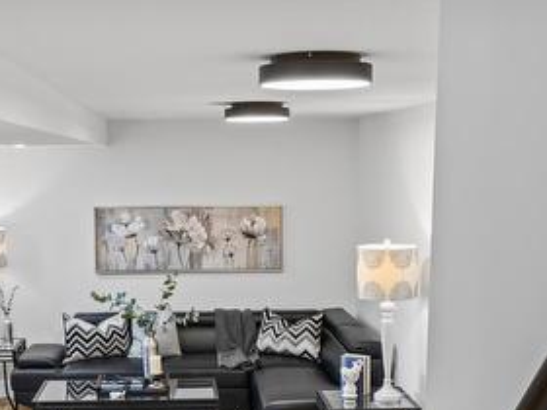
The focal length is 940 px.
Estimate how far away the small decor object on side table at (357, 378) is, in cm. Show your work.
Opposite edges: (355, 353), (355, 399)
Real size ~ 29.2 cm
Size in the image = 399 - 353 = 46 px
Distance = focal length * real size / size in the image = 940 * 29.2 / 46 = 596.7 cm
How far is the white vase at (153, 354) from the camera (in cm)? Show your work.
Opposite edges: (149, 334), (152, 378)
Real size ~ 32.1 cm
Size in the image = sqrt((152 - 149)**2 + (378 - 334)**2) = 44 px
Distance = focal length * real size / size in the image = 940 * 32.1 / 44 = 685.8 cm
